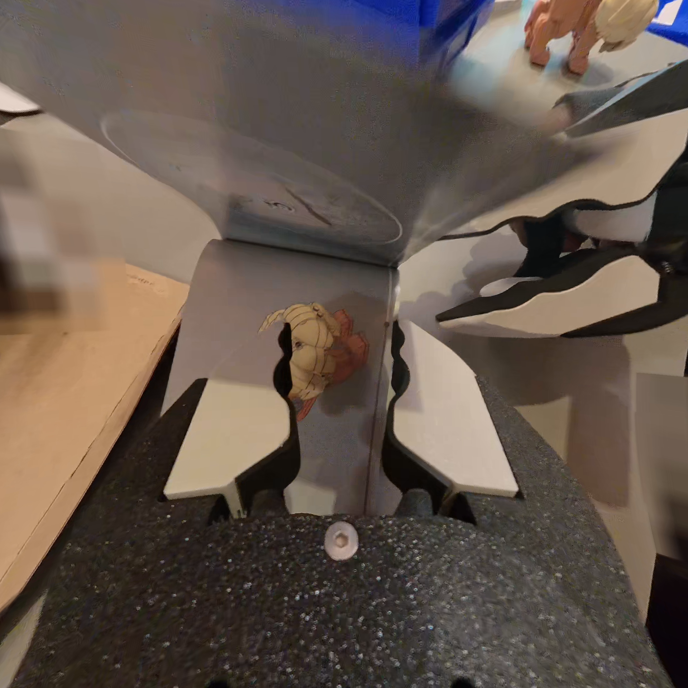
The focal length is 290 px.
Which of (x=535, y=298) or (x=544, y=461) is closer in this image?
(x=544, y=461)

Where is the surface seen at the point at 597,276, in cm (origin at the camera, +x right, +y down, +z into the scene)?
(10.6, -2.8, 12.1)

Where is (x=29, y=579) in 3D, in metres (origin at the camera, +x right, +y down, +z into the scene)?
(-0.150, 0.112, 0.138)

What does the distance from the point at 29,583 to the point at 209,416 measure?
158mm

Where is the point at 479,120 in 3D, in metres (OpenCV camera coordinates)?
(0.022, -0.036, 0.047)

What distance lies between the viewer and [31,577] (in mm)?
138

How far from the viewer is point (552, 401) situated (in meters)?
0.196

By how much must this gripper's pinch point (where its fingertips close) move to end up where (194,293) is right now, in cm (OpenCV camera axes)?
(-9.0, -2.1, 3.0)

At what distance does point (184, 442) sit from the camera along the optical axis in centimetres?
7.1

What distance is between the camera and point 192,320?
6.67 inches

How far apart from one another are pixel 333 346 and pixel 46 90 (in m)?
0.134

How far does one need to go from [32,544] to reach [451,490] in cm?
20.0

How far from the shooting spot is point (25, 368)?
6.73 inches

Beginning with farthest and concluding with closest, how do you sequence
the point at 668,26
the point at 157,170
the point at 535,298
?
the point at 668,26 → the point at 535,298 → the point at 157,170

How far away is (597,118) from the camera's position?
0.096 m

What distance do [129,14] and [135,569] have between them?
0.283ft

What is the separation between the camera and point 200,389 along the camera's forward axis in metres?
0.087

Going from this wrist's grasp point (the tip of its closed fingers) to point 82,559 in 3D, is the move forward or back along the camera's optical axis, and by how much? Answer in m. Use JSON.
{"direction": "back", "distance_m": 0.093}

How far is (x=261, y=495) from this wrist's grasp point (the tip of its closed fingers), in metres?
0.095

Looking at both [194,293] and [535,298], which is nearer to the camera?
[535,298]

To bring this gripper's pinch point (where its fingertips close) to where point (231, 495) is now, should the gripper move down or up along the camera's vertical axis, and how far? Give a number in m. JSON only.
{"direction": "down", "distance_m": 0.042}

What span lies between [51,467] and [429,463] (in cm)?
20.0

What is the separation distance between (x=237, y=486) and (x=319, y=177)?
8.1 centimetres

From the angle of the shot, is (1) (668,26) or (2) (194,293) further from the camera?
(1) (668,26)

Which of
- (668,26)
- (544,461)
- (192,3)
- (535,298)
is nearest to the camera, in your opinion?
(192,3)

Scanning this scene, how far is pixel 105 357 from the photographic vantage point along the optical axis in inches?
7.02

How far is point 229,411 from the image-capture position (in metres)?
0.080
